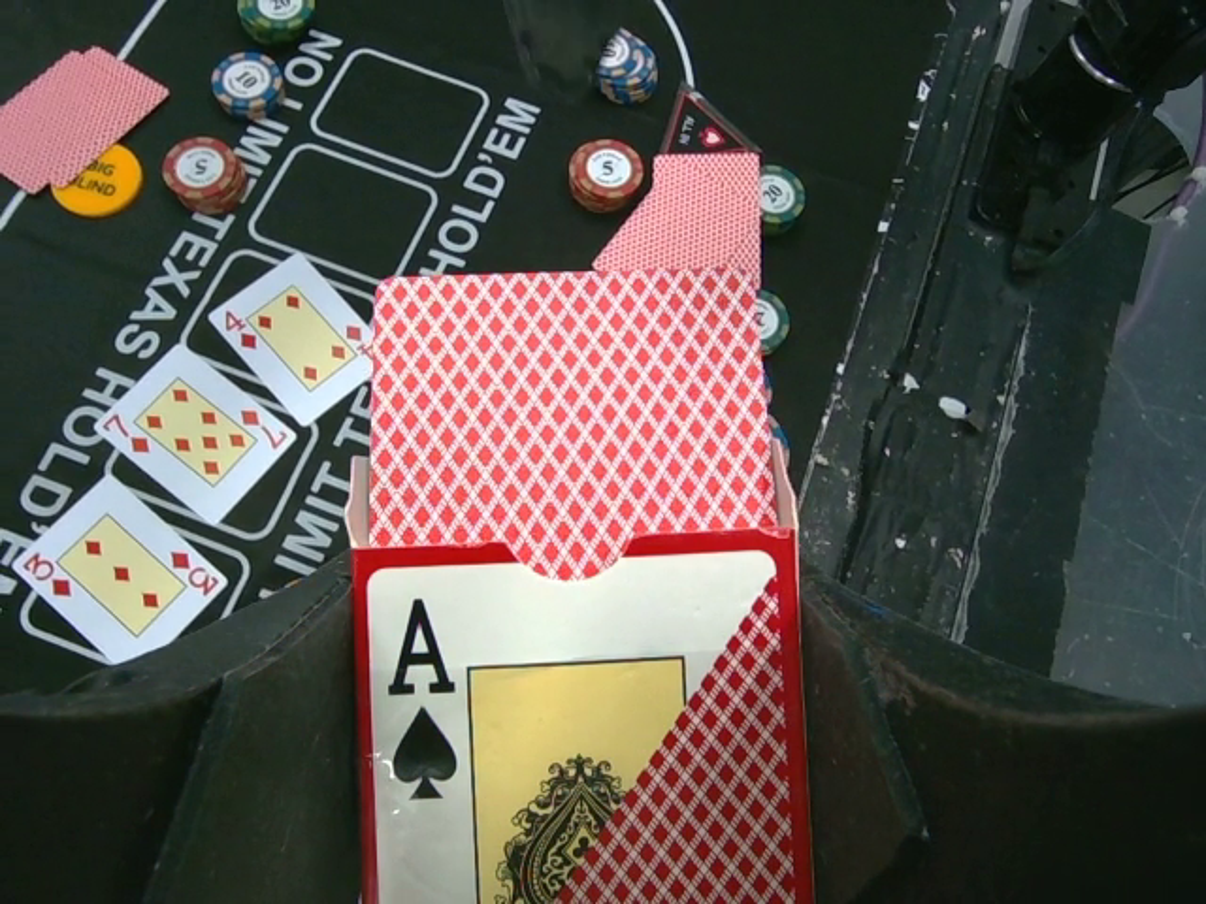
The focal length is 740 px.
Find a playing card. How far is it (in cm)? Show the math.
Position in the image: (304, 339)
Opposite edges: (256, 374), (343, 299)
Apparent size = √((343 − 256)² + (374 − 299)²) = 115 px
Physical size ≈ 6.3 cm
Depth = focal length × physical size / apparent size = 740 × 6.3 / 115 = 40.5 cm
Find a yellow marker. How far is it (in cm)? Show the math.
Position in the image: (106, 187)
Opposite edges: (70, 210), (139, 163)
Apparent size = √((139 − 70)² + (210 − 163)²) = 83 px
Physical size ≈ 4.6 cm
Depth = focal length × physical size / apparent size = 740 × 4.6 / 83 = 41.0 cm
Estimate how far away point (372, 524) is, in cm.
10.9
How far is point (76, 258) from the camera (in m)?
0.411
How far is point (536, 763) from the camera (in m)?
0.101
